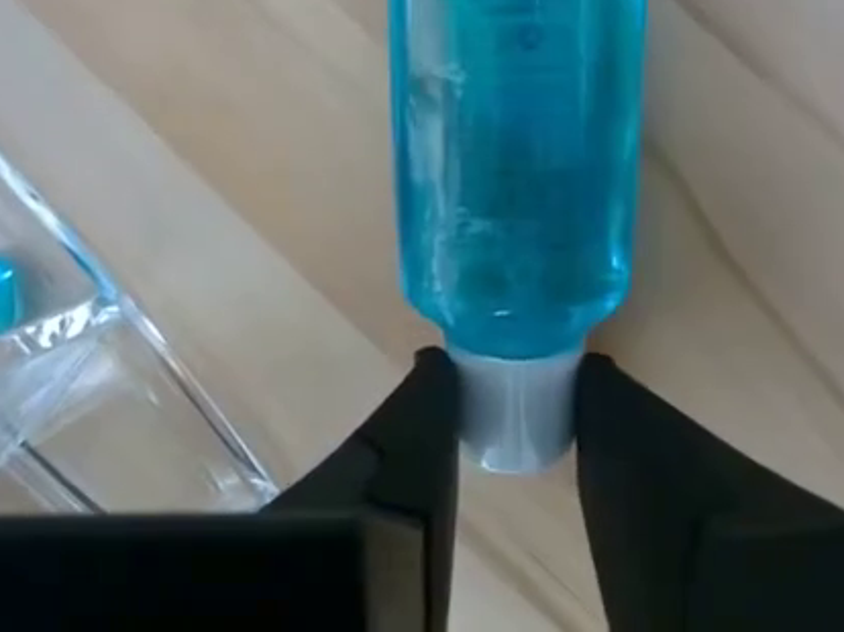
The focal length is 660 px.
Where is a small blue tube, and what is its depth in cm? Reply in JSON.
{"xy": [514, 125], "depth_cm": 8.7}
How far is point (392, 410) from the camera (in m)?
0.083
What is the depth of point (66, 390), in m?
0.156
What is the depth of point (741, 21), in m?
0.097
